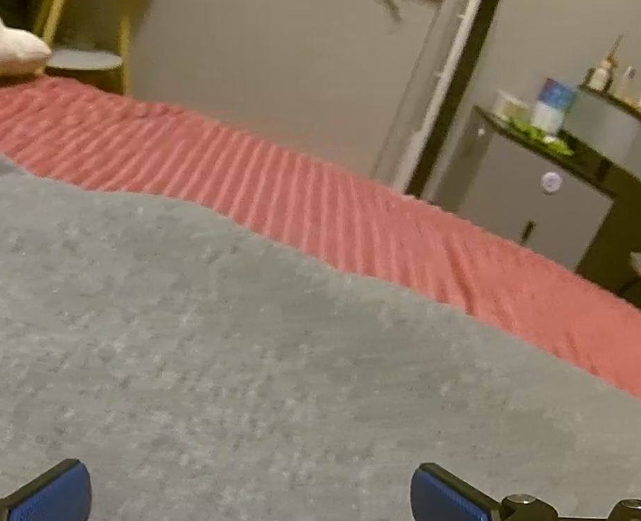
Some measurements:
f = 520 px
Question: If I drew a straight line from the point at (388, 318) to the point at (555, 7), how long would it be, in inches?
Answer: ~64.5 in

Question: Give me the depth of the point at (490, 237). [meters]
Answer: ~0.492 m

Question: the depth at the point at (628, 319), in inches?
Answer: ~18.6 in

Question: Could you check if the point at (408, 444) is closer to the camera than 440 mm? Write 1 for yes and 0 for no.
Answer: 1

